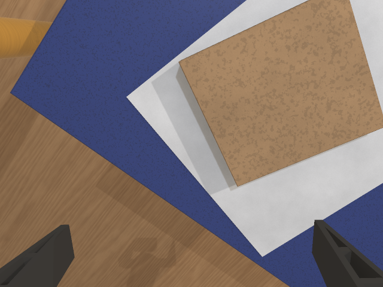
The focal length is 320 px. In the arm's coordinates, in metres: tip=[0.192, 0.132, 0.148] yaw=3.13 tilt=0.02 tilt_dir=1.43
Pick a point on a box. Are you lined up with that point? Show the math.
Box: pixel (286, 88)
Spot straight below the gripper: (206, 117)
Offset right in the image ≈ 0.074 m
Offset up in the image ≈ 0.032 m
Image right, in the arm's axes = (cos(yaw), sin(yaw)) = (cos(3.13), sin(3.13)) = (-1.000, 0.012)
Image up, in the arm's axes = (-sin(yaw), cos(yaw)) = (-0.012, -1.000)
Move = offset right × image right + offset up × image up = 0.074 × (-1.000, 0.012) + 0.032 × (-0.012, -1.000) = (-0.074, -0.031) m
Goal = tip + move = (0.192, 0.132) + (-0.074, -0.031) = (0.118, 0.101) m
Distance to move = √((-0.074)² + (-0.031)²) = 0.080 m
Lined up (within 0.02 m)? 0.080 ≥ 0.02, so no
